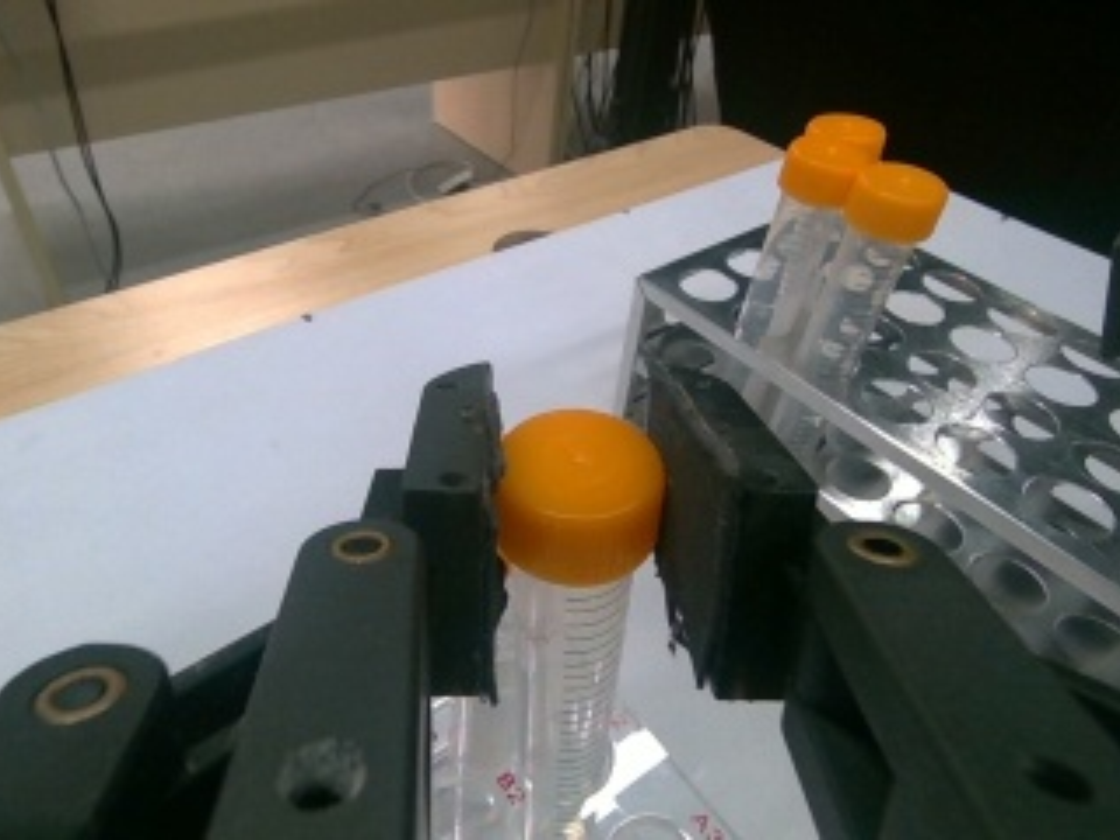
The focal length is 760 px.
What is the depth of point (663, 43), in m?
1.39
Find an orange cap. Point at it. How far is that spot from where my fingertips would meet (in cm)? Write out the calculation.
Where the fingertips would meet: at (560, 433), depth ≈ 11.2 cm
Orange cap: at (579, 498), depth ≈ 9.0 cm
Ahead = object depth - fingertip depth = 9.0 - 11.2 = -2.2 cm
Right of the fingertips ≈ 0.0 cm
Down from the fingertips ≈ 0.7 cm
Straight-line distance = √(ahead² + right² + down²) = √((-2.2)² + 0.0² + 0.7²) = 2.3 cm
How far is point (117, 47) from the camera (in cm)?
125.3
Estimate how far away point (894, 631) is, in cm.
5.7
